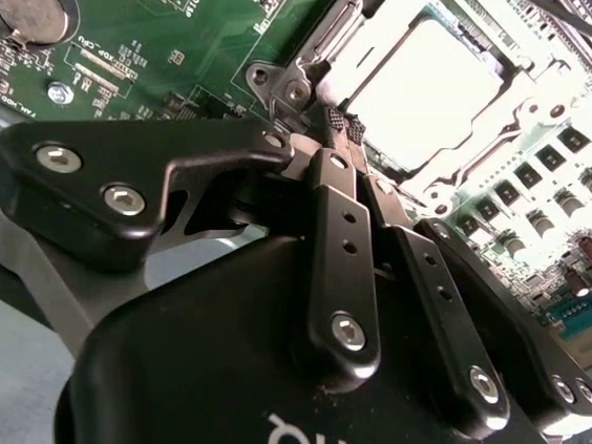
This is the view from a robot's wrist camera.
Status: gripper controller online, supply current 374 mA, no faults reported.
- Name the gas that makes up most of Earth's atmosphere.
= nitrogen
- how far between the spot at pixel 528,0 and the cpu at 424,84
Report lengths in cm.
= 3.8
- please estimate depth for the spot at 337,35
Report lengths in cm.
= 12.8
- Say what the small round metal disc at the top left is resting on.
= the green circuit board
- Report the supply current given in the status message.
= The supply current is 374 mA.
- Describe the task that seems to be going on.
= working on a computer motherboard's processor socket
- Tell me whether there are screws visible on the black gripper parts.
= Yes, there are several screws on the black gripper parts.
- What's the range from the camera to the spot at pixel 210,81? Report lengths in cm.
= 14.3
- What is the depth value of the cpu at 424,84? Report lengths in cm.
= 13.7
